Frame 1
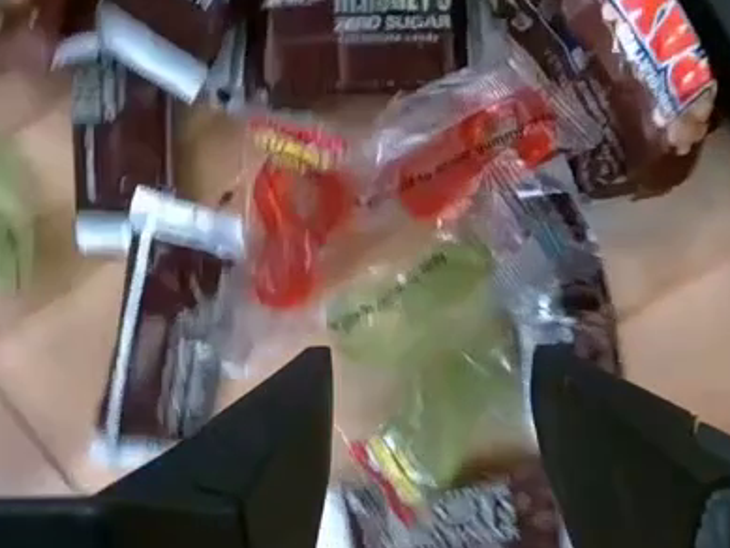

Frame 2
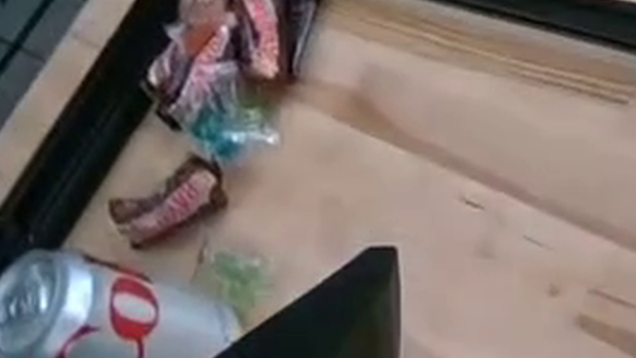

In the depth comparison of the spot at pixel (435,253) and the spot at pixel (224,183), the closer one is the spot at pixel (435,253).
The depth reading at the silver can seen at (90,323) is 401 millimetres.
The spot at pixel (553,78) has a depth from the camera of 411 millimetres.
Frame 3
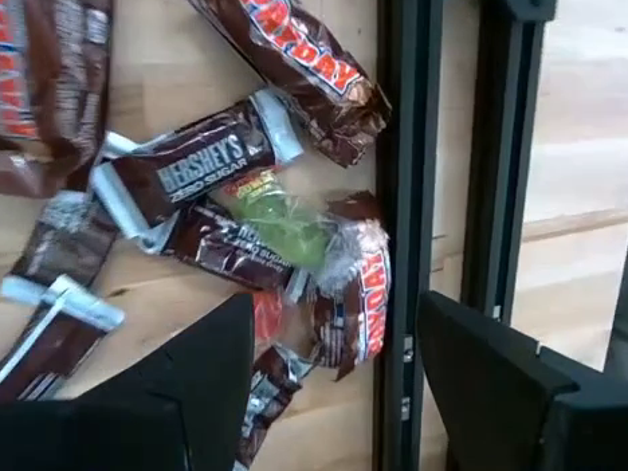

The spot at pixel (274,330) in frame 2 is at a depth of 81 millimetres.
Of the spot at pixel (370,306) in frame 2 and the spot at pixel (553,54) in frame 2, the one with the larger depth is the spot at pixel (553,54) in frame 2.
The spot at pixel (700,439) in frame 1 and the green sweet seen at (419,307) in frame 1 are 101 millimetres apart.
